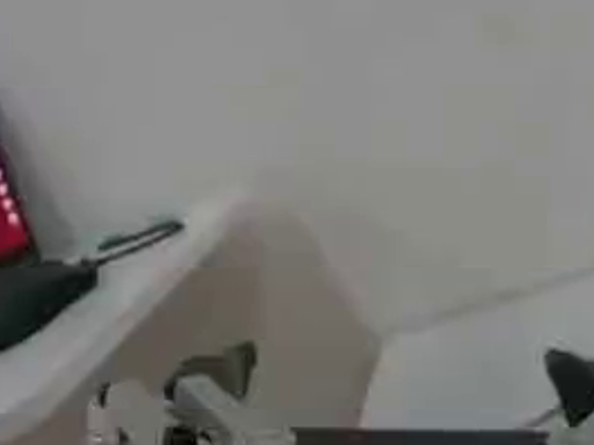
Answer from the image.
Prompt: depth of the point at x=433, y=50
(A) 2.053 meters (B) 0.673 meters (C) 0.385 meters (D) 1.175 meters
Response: (B)

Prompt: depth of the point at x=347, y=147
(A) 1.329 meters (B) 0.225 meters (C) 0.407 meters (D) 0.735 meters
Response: (D)

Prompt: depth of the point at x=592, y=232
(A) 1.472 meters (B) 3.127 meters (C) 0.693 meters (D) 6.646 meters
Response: (C)

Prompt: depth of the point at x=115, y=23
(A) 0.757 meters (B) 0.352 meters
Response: (A)

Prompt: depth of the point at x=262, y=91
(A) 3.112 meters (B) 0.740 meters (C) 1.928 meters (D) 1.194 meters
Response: (B)

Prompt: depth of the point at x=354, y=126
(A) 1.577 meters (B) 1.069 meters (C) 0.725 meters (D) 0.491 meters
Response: (C)

